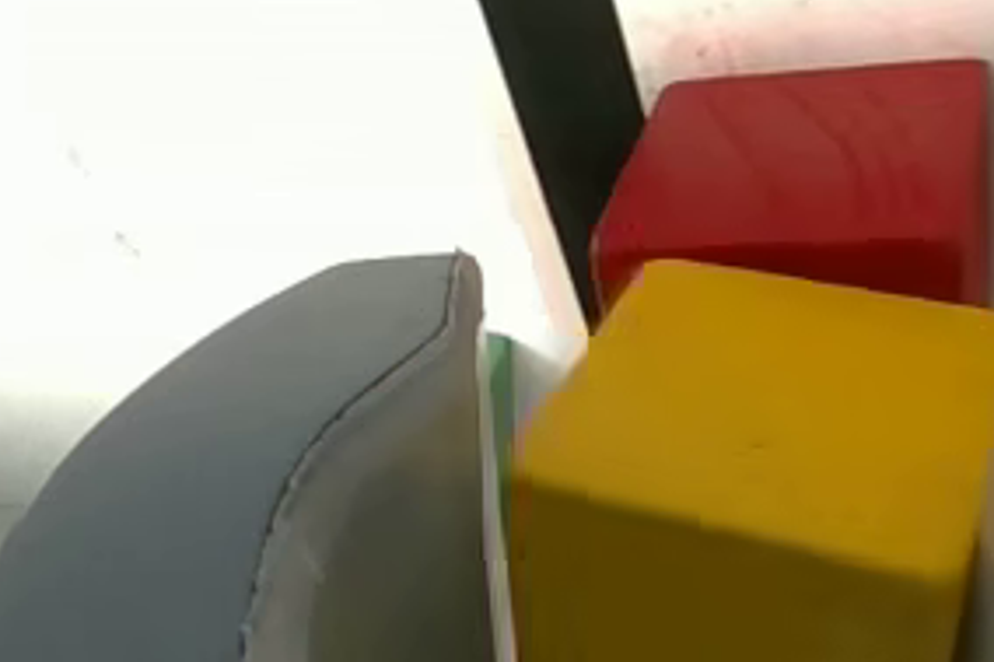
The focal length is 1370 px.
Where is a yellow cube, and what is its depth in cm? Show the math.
Location: (743, 488)
Opposite edges: (511, 483), (965, 588)
Size in pixels = √((965 - 511)² + (588 - 483)²) = 466 px
Actual size ≈ 3.6 cm
Depth = focal length · actual size / size in pixels = 1370 · 3.6 / 466 = 10.6 cm
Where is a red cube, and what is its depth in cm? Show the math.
Location: (845, 180)
Opposite edges: (616, 185), (984, 181)
Size in pixels = √((984 - 616)² + (185 - 181)²) = 368 px
Actual size ≈ 4.0 cm
Depth = focal length · actual size / size in pixels = 1370 · 4.0 / 368 = 14.9 cm
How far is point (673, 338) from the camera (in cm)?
12.5
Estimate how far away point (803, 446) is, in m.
0.112
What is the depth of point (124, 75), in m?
0.208
